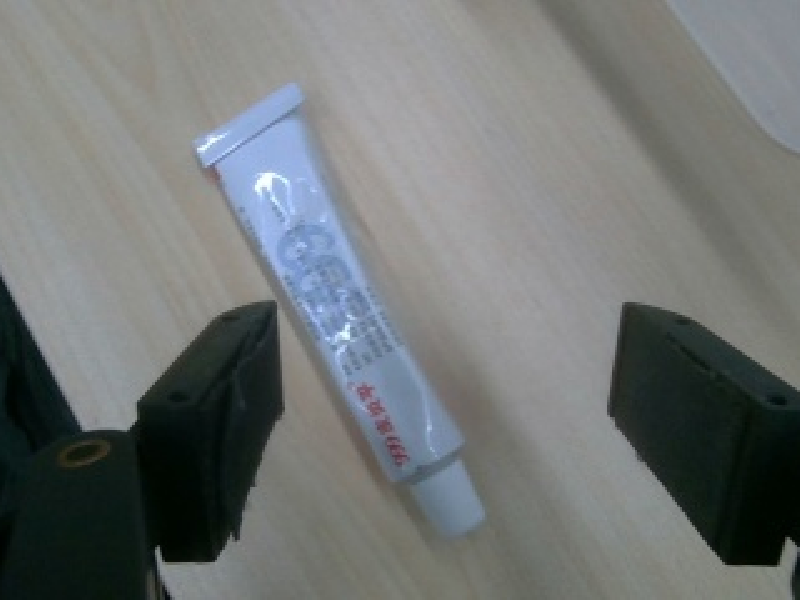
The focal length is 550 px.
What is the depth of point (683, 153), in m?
0.17
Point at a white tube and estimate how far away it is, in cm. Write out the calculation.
Pixel: (258, 151)
Opposite edges: (245, 113), (437, 528)
Size in pixels = sqrt((437 - 245)**2 + (528 - 113)**2) = 457 px
True size ~ 12.2 cm
Depth = focal length * true size / size in pixels = 550 * 12.2 / 457 = 14.7 cm
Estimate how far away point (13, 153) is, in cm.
15.6
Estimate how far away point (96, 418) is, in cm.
14.6
